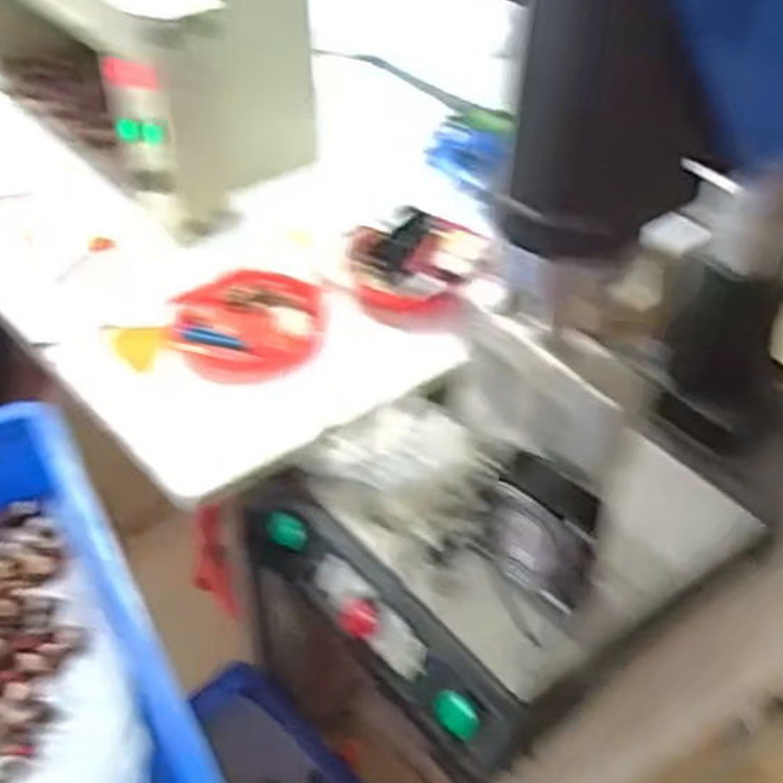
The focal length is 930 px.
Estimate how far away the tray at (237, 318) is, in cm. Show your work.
Endpoints: (167, 328), (326, 327)
Actual size ~ 17.7 cm
Size in pixels = sqrt((326 - 167)**2 + (328 - 327)**2) = 159 px
Depth = focal length * actual size / size in pixels = 930 * 17.7 / 159 = 103.5 cm
